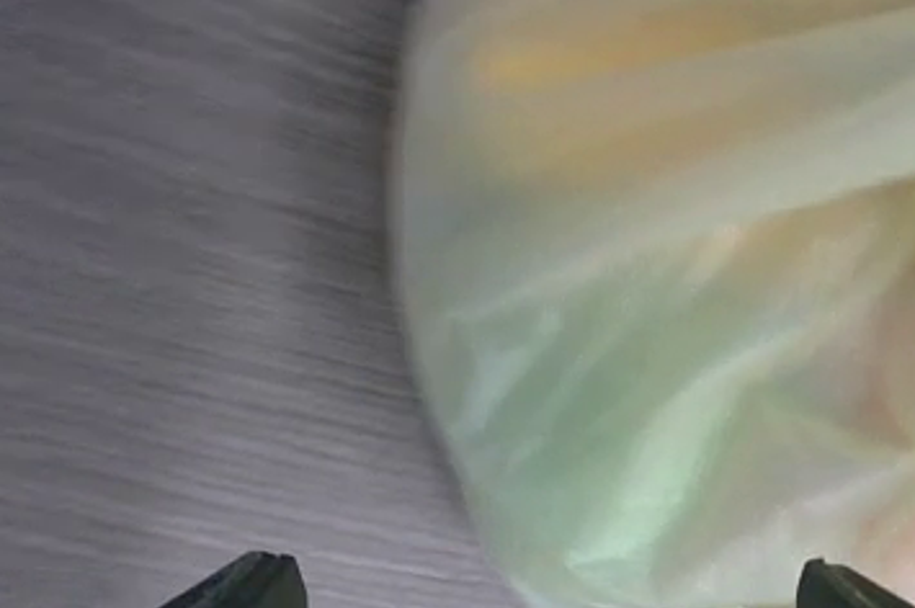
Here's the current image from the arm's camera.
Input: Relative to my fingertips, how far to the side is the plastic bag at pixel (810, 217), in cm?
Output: right by 4.8
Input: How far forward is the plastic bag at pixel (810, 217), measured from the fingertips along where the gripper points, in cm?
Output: 6.7
